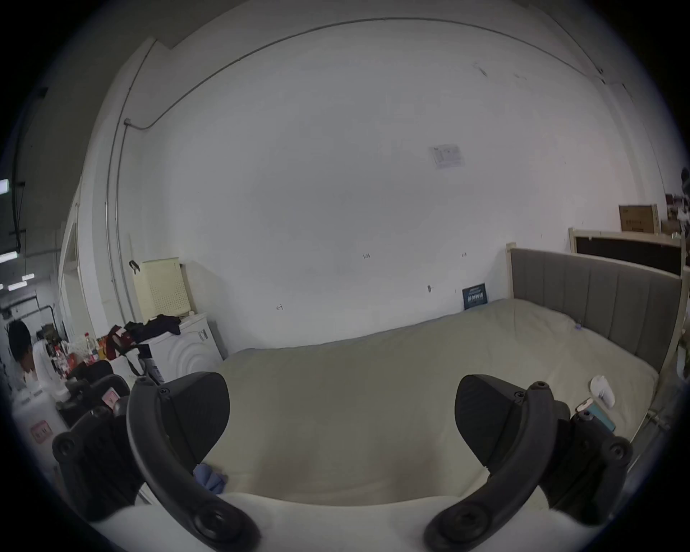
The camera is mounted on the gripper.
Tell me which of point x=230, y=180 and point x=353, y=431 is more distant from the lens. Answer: point x=230, y=180
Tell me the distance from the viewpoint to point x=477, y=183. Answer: approximately 106.5 cm
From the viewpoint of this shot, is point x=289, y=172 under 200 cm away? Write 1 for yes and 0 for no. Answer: 1
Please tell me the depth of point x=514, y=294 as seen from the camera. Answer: approximately 103.3 cm
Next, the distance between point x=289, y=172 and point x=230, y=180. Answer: approximately 47.1 cm
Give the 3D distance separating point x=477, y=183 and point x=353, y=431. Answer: approximately 147.7 cm
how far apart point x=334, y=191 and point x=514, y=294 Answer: approximately 133.7 cm
